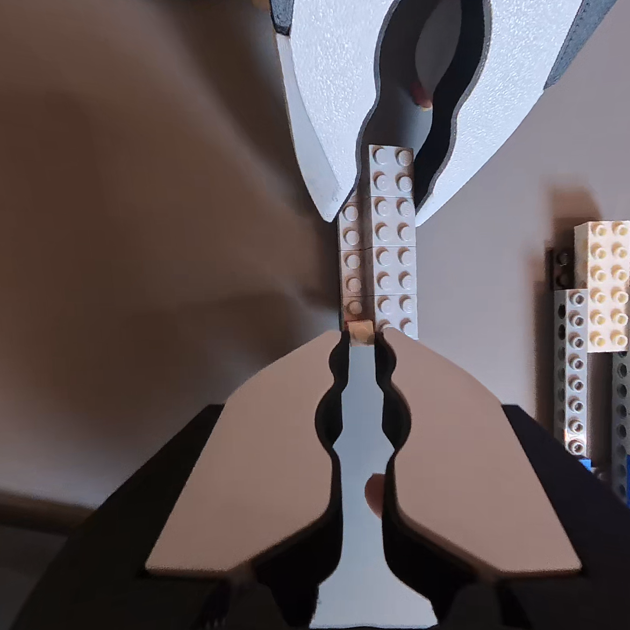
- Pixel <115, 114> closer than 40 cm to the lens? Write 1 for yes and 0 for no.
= 1
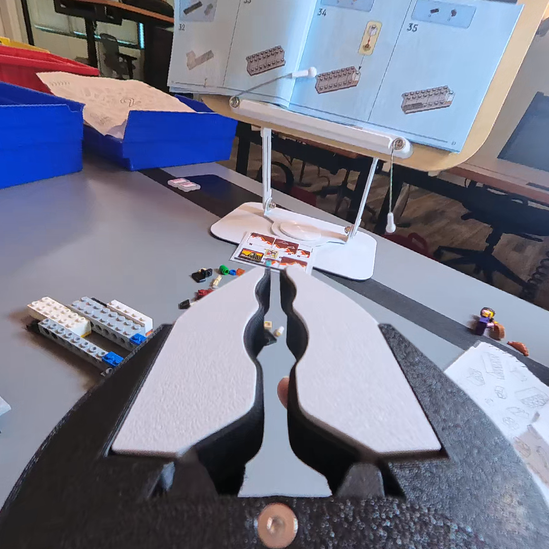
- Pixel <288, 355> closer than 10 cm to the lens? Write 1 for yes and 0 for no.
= 0
